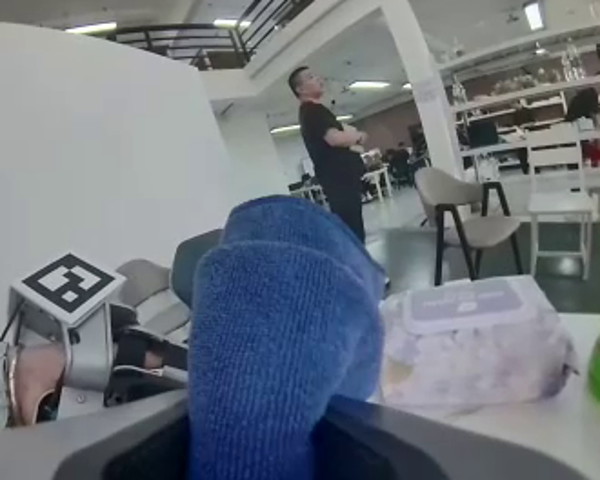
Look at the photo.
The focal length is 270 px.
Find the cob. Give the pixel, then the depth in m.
Not found.
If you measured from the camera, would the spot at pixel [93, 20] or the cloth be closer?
The cloth.
